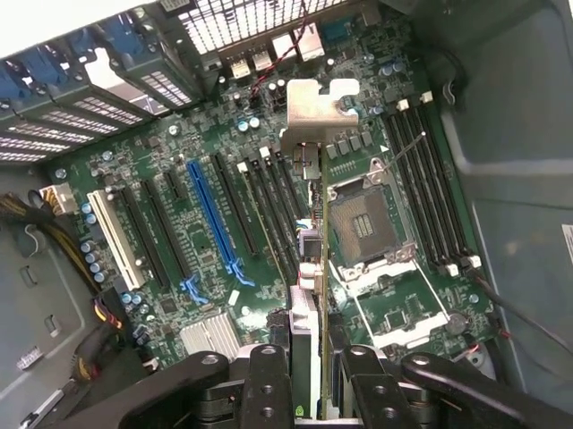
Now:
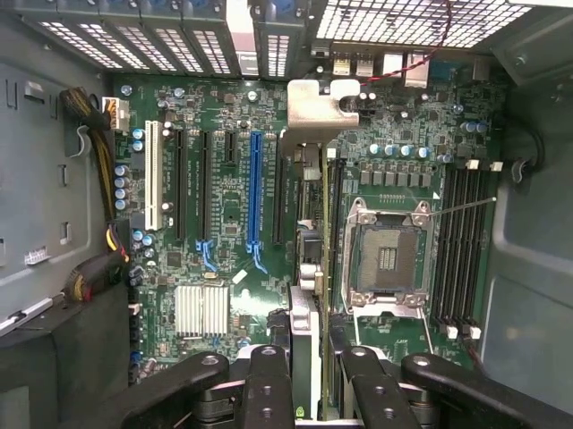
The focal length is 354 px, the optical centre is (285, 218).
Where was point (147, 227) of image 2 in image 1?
[130, 288]
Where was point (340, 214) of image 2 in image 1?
[300, 202]
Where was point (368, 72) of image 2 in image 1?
[267, 63]
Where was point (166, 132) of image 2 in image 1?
[110, 196]
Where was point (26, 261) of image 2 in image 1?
[20, 367]
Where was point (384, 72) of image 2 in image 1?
[278, 57]
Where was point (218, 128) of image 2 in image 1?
[156, 172]
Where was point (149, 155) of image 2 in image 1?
[104, 223]
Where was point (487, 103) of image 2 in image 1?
[395, 40]
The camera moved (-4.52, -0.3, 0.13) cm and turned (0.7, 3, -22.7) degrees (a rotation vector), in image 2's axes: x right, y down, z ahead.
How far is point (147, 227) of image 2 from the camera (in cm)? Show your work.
Same point in image 1: (130, 288)
Lens distortion: small
Without the rotation = (130, 288) rotated by (-0.7, -3, 22.7) degrees = (91, 223)
Shift in x = 91 − 147 = -56 px
Pixels from centre = 91 − 285 = -194 px
Depth = (focal length × move right − pixels from centre × move ahead) ÷ shift = (354 × (-4.52) − (-194) × 0.13) ÷ (-56) = (-1600.08 − (-25.22)) ÷ (-56) = -1574.86 ÷ (-56) = 28.1 cm
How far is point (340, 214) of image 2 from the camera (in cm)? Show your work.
Same point in image 1: (300, 202)
Lens distortion: small
Without the rotation = (300, 202) rotated by (-0.7, -3, 22.7) degrees = (286, 210)
Shift in x = 286 − 340 = -54 px
Pixels from centre = 286 − 285 = 1 px
Depth = (focal length × move right − pixels from centre × move ahead) ÷ shift = (354 × (-4.52) − 1 × 0.13) ÷ (-54) = (-1600.08 − 0.13) ÷ (-54) = -1600.21 ÷ (-54) = 29.6 cm
